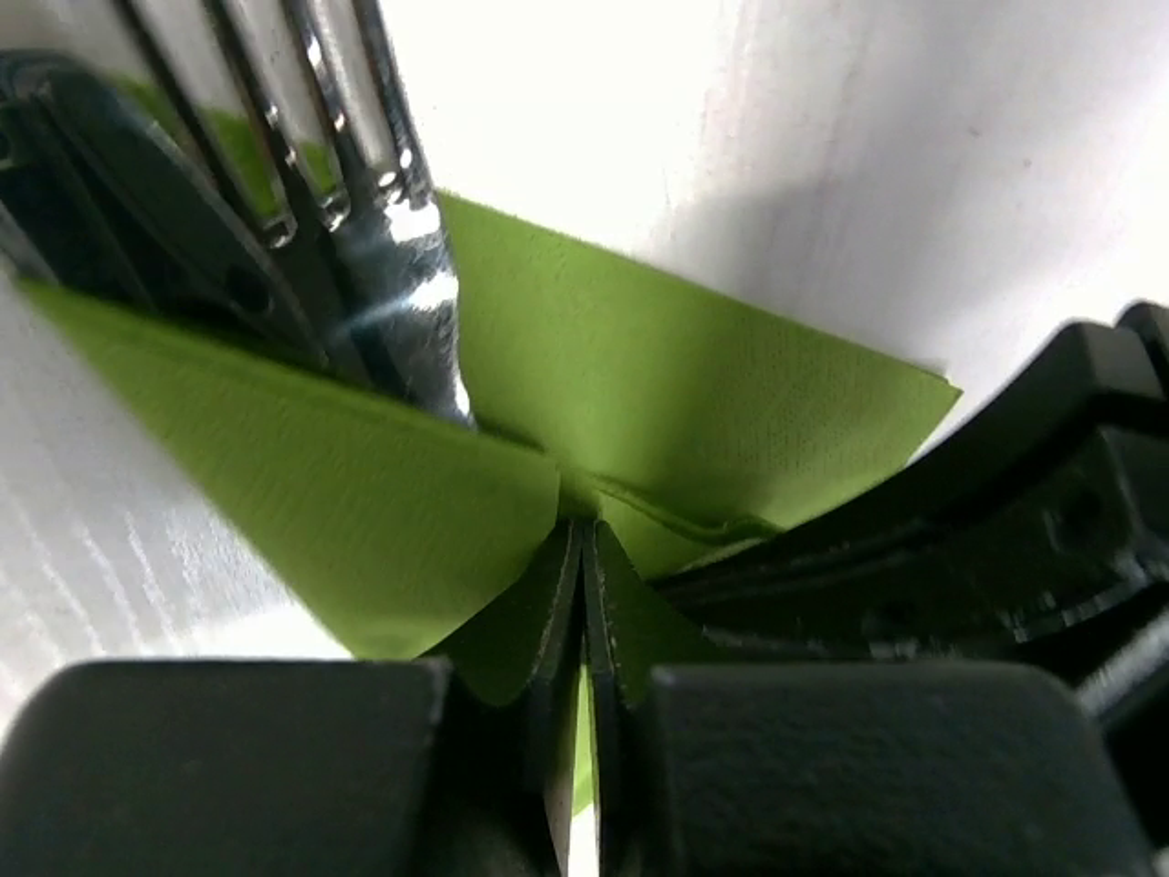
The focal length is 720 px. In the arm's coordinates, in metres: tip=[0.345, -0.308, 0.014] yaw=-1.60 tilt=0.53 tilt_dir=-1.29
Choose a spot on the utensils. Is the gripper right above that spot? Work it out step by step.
Utensils: pixel (357, 165)
Going straight down, the gripper lands at: (553, 524)
Gap right in the picture: about -0.025 m
Gap up in the picture: about 0.078 m
Picture right, in the arm's axes = (cos(yaw), sin(yaw)) = (cos(-1.60), sin(-1.60)) = (-0.029, -1.000)
Picture up, in the arm's axes = (-sin(yaw), cos(yaw)) = (1.000, -0.029)
Move = gap right * picture right + gap up * picture up = -0.025 * (-0.029, -1.000) + 0.078 * (1.000, -0.029) = (0.079, 0.023) m
Target = tip + move = (0.345, -0.308) + (0.079, 0.023) = (0.424, -0.285) m
Length of the move = sqrt(0.079^2 + 0.023^2) = 0.082 m
Lined up (within 0.02 m)? 0.082 >= 0.02, so no
